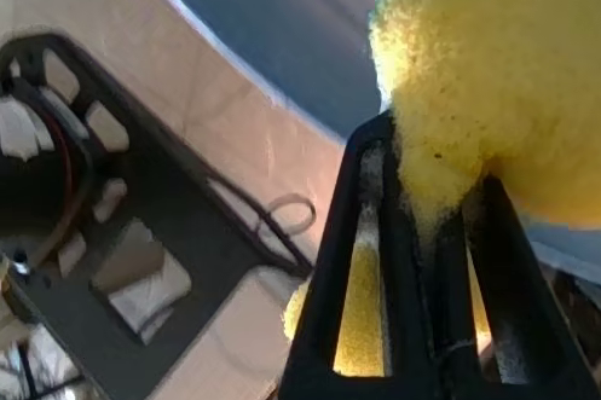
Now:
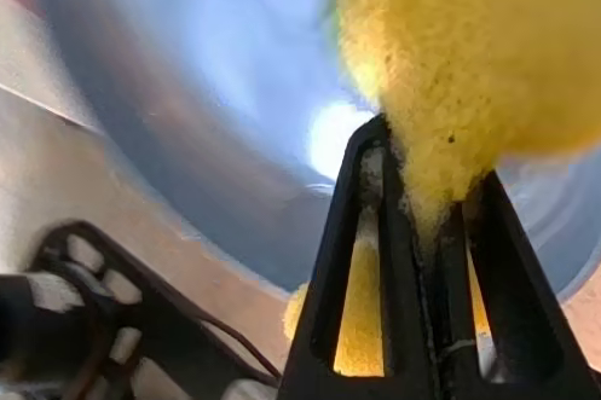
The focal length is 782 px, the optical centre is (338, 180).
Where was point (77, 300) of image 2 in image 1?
[48, 142]
